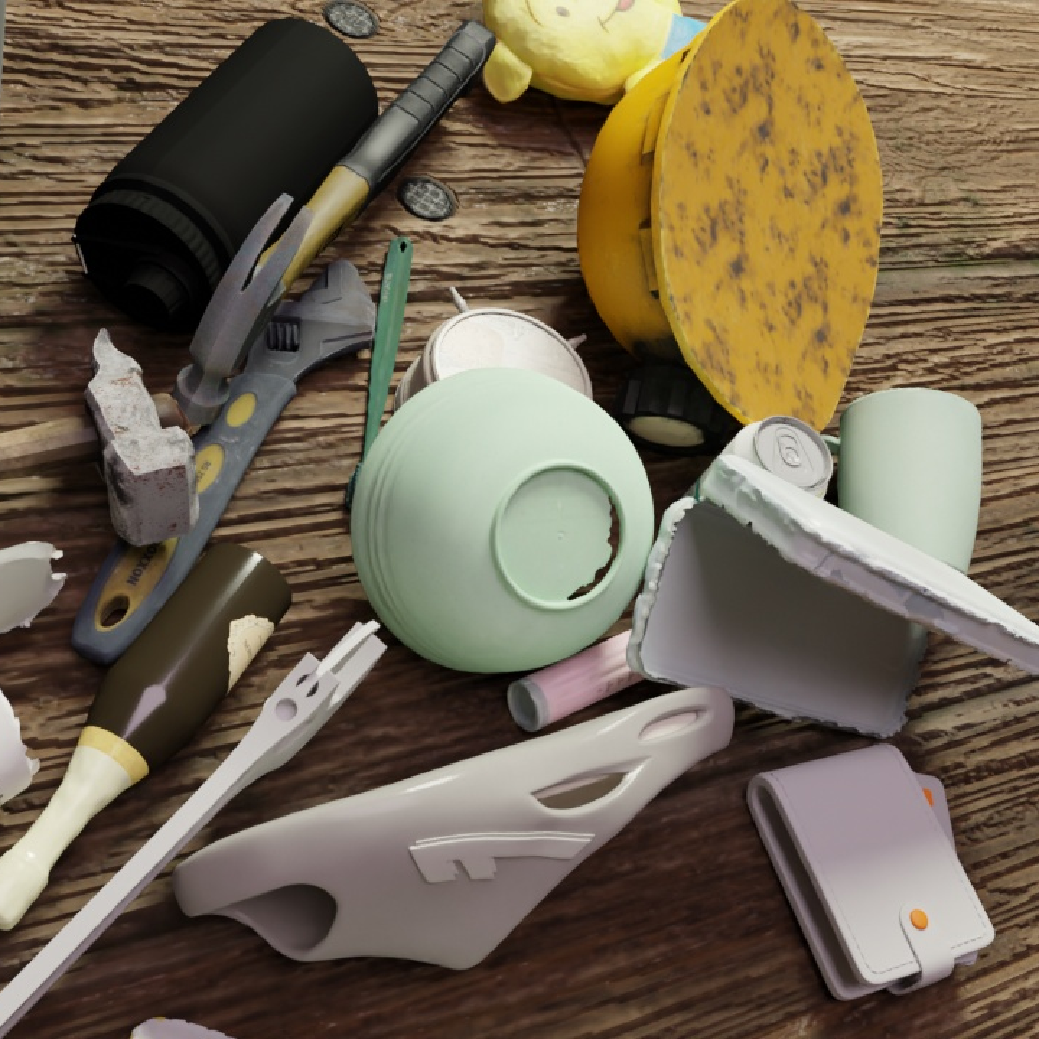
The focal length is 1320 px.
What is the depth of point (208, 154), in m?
0.650
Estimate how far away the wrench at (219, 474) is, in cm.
65.4
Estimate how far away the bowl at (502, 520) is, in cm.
61.8
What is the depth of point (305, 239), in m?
0.693
